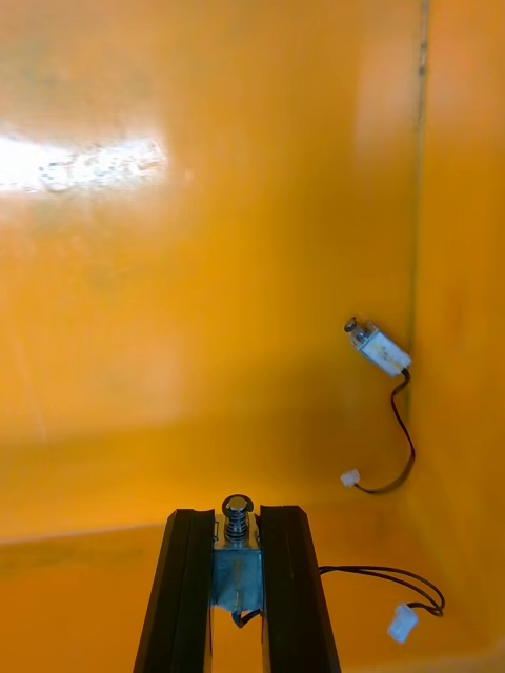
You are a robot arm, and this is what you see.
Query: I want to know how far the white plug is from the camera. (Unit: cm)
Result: About 14.2 centimeters.
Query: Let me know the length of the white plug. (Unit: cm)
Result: About 1.3 centimeters.
